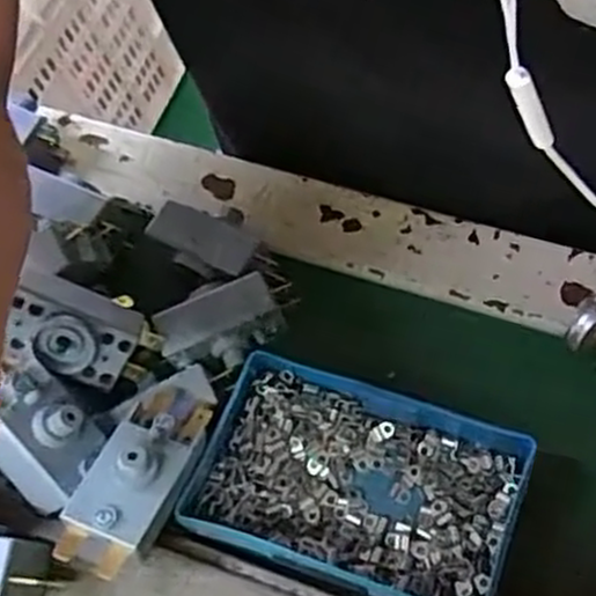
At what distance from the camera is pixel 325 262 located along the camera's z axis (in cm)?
35.9

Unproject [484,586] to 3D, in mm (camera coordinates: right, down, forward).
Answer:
(65, 100, 281)

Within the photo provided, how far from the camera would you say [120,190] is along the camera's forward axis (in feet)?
1.29

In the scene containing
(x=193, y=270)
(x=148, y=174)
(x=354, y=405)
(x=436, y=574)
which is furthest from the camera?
(x=148, y=174)

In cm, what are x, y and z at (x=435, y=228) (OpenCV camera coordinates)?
(6.0, -3.0, 35.5)

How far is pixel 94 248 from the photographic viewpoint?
0.36 meters

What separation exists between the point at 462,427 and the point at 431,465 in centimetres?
1.9

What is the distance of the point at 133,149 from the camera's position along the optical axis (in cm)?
40.4

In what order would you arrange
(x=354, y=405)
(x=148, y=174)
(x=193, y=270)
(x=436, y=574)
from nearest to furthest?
(x=436, y=574) < (x=354, y=405) < (x=193, y=270) < (x=148, y=174)

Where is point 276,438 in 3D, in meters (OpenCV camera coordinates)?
(-0.008, 0.054, 0.322)

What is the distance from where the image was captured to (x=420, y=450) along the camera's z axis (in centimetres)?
31.4

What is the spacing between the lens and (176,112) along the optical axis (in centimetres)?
132.5

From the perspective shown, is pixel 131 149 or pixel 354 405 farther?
pixel 131 149

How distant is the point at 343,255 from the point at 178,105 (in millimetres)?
1029

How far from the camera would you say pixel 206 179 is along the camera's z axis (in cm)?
38.8

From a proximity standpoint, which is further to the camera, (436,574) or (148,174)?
(148,174)

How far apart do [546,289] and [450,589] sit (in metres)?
0.13

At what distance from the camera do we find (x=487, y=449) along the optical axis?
312 millimetres

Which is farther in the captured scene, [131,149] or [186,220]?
[131,149]

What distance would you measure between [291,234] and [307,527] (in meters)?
0.13

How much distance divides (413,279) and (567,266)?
0.214 feet

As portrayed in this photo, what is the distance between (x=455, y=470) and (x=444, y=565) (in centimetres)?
3.6

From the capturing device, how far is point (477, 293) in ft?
1.11
